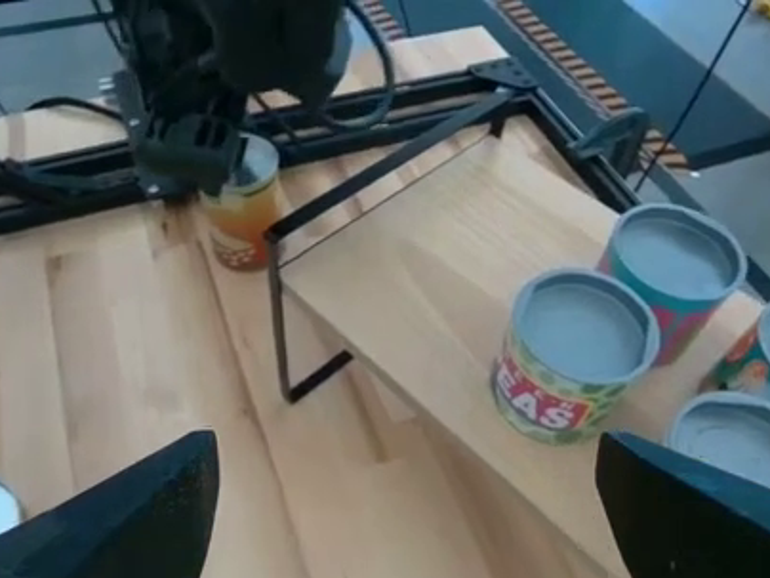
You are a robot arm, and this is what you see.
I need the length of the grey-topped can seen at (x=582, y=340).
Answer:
about 8 centimetres
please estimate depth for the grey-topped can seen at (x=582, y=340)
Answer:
about 27 centimetres
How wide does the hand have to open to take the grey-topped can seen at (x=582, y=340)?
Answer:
about 6 centimetres
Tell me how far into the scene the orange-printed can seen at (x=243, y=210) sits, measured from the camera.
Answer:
about 49 centimetres
